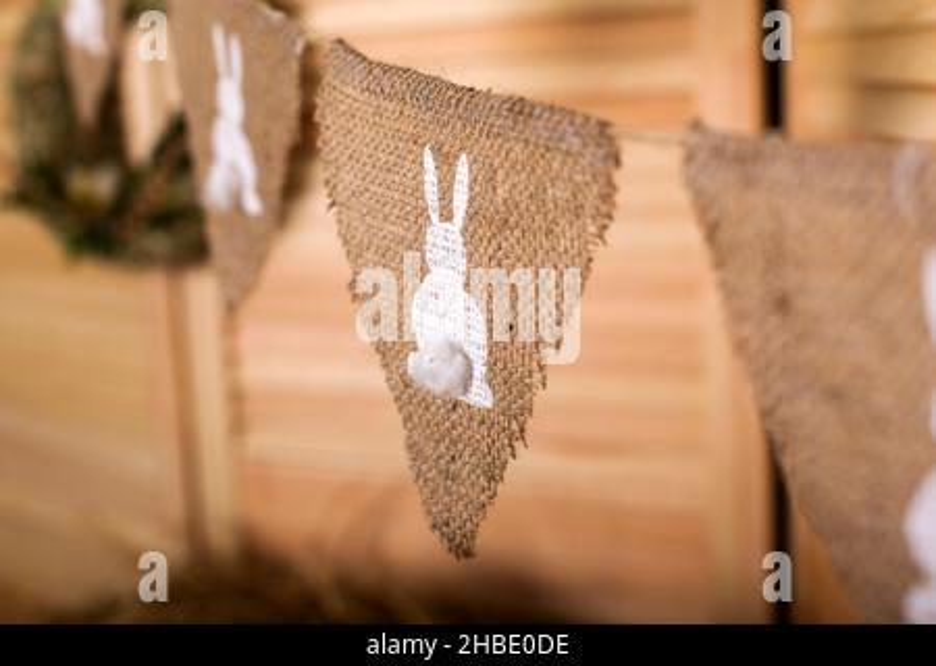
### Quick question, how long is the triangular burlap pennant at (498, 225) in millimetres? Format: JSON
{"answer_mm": 170}

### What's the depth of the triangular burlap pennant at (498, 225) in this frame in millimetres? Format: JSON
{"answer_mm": 687}

